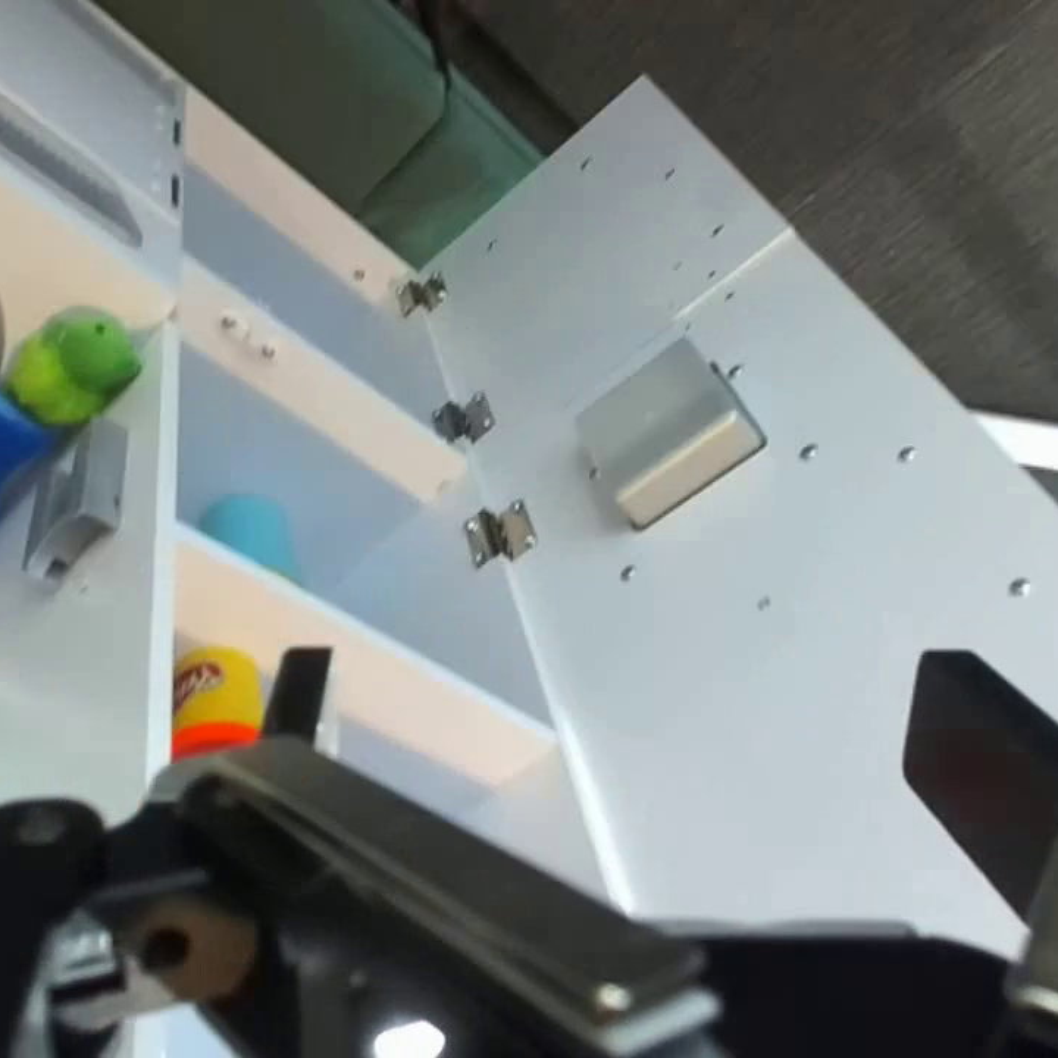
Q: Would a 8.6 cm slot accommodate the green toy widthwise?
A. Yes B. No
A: A
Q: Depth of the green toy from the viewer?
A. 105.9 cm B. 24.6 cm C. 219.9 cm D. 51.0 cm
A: D
